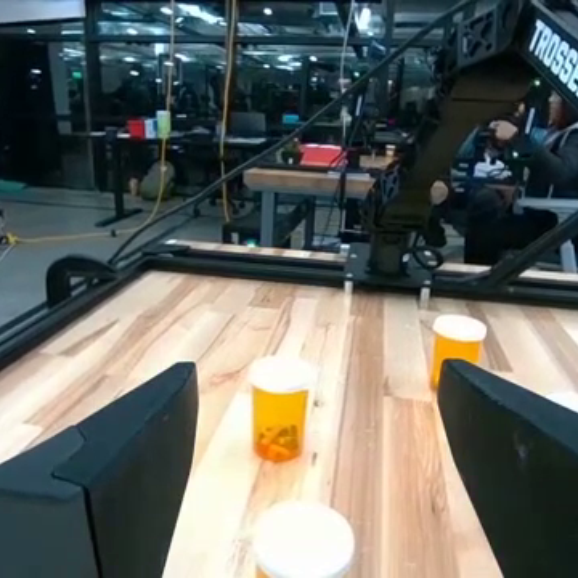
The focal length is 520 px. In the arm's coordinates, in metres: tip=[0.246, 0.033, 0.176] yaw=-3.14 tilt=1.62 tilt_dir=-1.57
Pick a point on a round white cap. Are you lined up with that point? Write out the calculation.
Round white cap: pixel (278, 374)
Where the gripper would land if it went straight down: below the picture
Error right in the picture ≈ -0.004 m
Error up in the picture ≈ 0.245 m
Picture right, in the arm's axes = (cos(yaw), sin(yaw)) = (cos(-3.14), sin(-3.14)) = (-1.000, -0.002)
Picture up, in the arm's axes = (-sin(yaw), cos(yaw)) = (0.002, -1.000)
Move = error right × picture right + error up × picture up = -0.004 × (-1.000, -0.002) + 0.245 × (0.002, -1.000) = (0.004, -0.245) m
Target = tip + move = (0.246, 0.033) + (0.004, -0.245) = (0.250, -0.212) m
Distance to move = √(0.004² + (-0.245)²) = 0.245 m
Lined up (within 0.02 m)? 0.245 ≥ 0.02, so no
